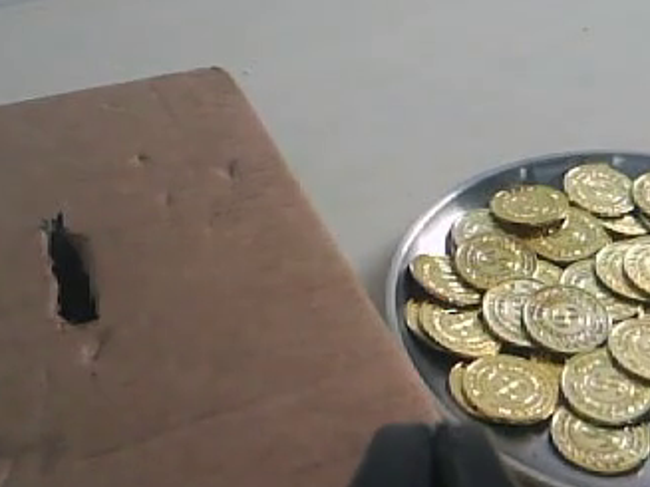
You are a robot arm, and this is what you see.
### Find the distance between the spot at column 227, row 16 and the camera.
About 61.1 cm from the camera.

### depth of the spot at column 567, row 84 relative to the spot at column 40, row 247, how much more
Approximately 26.5 cm.

### in the picture how much farther away the spot at column 609, row 132 is than the spot at column 235, row 460
The spot at column 609, row 132 sits 28.6 cm further back.

### Where along the depth axis is the spot at column 428, row 62, counting from the camera?
I'd say 55.5 cm.

### Camera distance of the spot at column 263, row 100?
Looks like 53.3 cm.

### Taking depth into account, what's the distance between the spot at column 235, row 460 and the spot at column 263, row 100?
It comes to 35.0 cm.

